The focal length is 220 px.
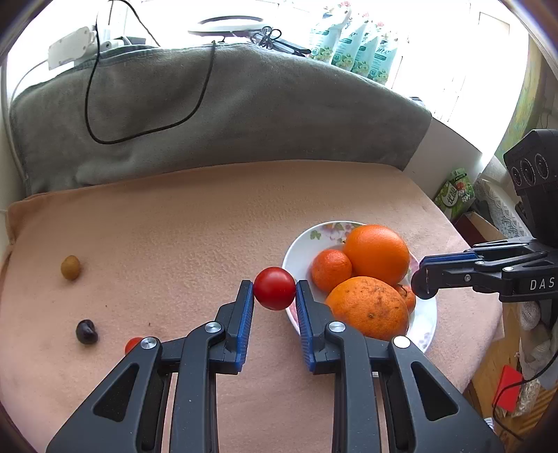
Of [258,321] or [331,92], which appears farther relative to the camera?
[331,92]

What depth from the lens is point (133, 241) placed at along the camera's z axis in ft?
0.68

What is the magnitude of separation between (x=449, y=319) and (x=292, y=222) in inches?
10.26

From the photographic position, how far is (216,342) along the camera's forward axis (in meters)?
0.07

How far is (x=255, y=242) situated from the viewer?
24.1 centimetres

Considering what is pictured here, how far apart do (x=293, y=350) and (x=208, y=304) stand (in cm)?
8.7

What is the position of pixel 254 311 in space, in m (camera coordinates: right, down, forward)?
(-0.019, 0.074, 0.186)

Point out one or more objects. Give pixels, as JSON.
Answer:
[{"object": "cherry", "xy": [86, 332]}, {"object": "olive", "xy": [70, 267]}]

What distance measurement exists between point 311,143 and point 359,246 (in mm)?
214

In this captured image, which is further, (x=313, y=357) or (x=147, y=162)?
(x=147, y=162)

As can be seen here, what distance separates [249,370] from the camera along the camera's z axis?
14.6 centimetres

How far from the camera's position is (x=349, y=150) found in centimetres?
38.1

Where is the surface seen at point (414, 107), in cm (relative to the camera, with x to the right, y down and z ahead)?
(30.2, -26.8, 33.5)

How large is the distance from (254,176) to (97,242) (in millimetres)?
239

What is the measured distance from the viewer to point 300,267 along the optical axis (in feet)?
0.67

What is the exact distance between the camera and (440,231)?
332 millimetres

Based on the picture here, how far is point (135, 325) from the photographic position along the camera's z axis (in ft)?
0.49

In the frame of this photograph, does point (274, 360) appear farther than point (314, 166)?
No
